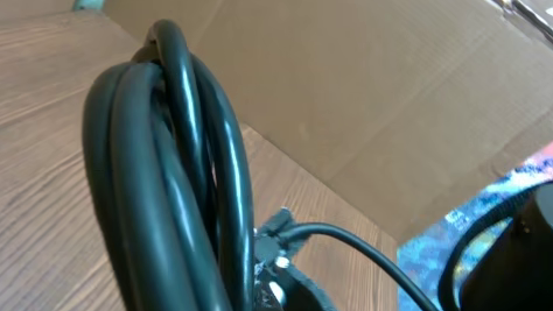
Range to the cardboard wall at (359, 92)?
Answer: 69.3 cm
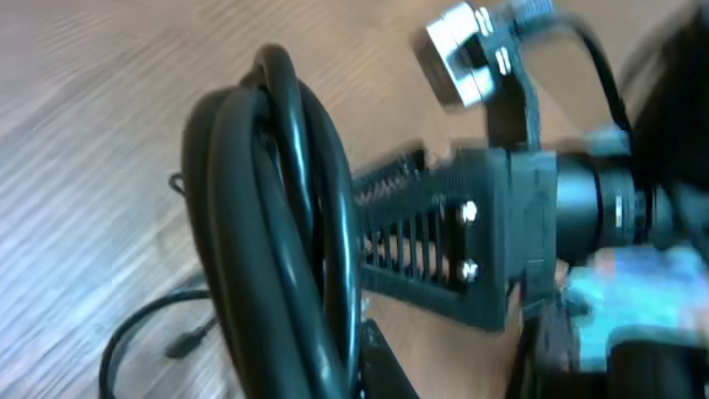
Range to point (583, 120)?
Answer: 74.9 cm
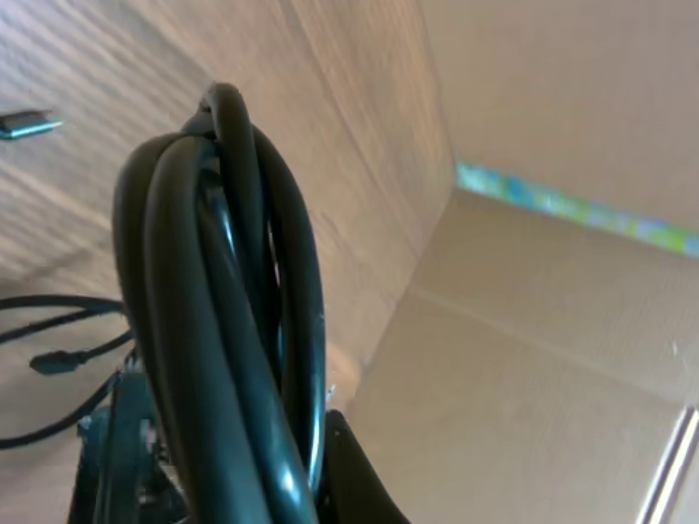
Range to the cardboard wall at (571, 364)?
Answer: 72.7 cm
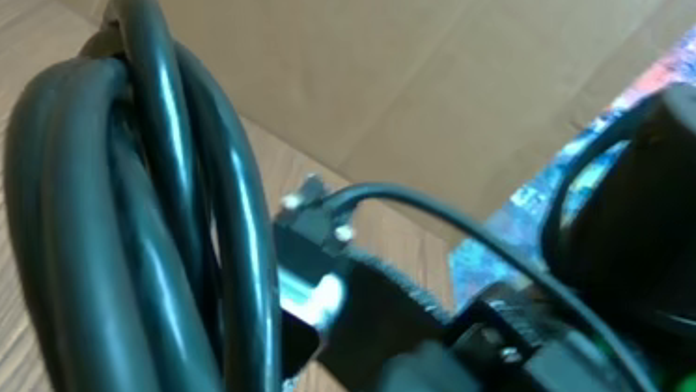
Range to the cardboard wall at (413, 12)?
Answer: 71.9 cm
